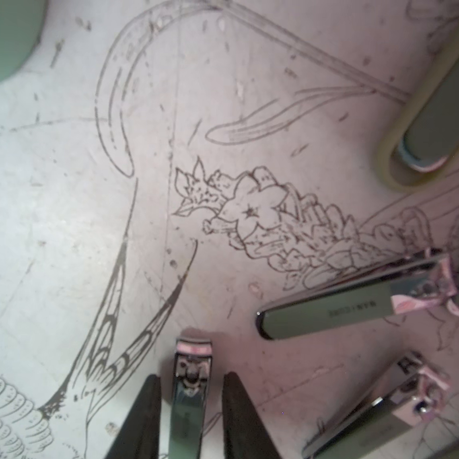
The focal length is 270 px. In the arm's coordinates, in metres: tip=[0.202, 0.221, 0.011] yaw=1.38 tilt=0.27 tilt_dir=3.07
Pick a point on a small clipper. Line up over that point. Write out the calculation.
Small clipper: at (193, 350)
Where the gripper would land: (193, 390)
Error right in the picture ≈ 0.000 m
Error up in the picture ≈ 0.015 m
Picture right, in the arm's axes = (cos(yaw), sin(yaw)) = (cos(1.38), sin(1.38)) = (0.190, 0.982)
Picture up, in the arm's axes = (-sin(yaw), cos(yaw)) = (-0.982, 0.190)
Move = error right × picture right + error up × picture up = 0.000 × (0.190, 0.982) + 0.015 × (-0.982, 0.190) = (-0.015, 0.003) m
New position = tip + move = (0.202, 0.221) + (-0.015, 0.003) = (0.187, 0.224) m
Length of the move = √((-0.015)² + 0.003²) = 0.015 m
Lined up before moving (within 0.02 m)? 0.015 < 0.02, so yes
